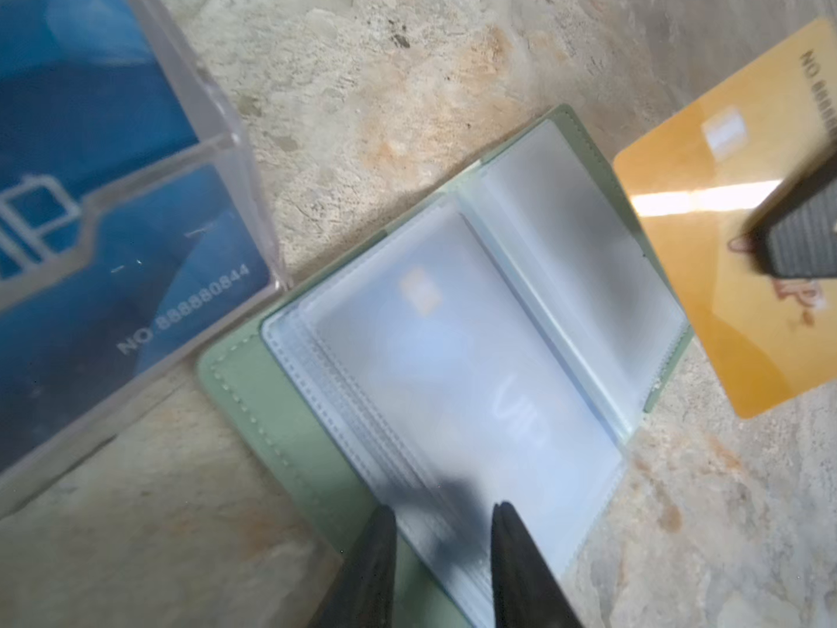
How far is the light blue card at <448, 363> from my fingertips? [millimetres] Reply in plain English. Straight-line range from the fingertips to the light blue card at <448, 363>: 37mm.
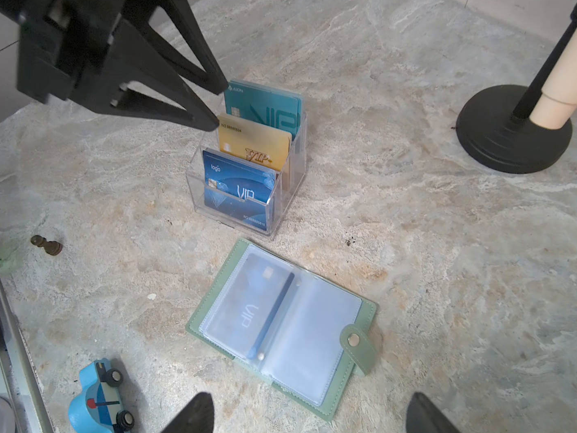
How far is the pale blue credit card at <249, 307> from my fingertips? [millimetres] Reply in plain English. Straight-line range from the fingertips to the pale blue credit card at <249, 307>: 182mm.
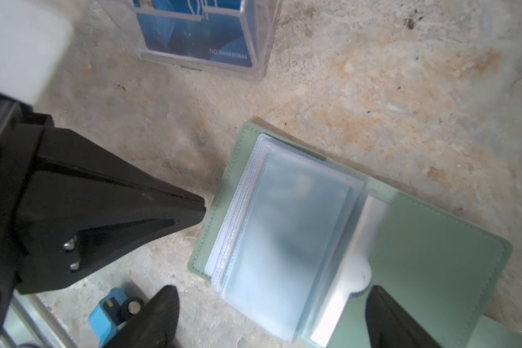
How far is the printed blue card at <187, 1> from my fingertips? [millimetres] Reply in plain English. Straight-line range from the fingertips to the printed blue card at <187, 1>: 157mm.
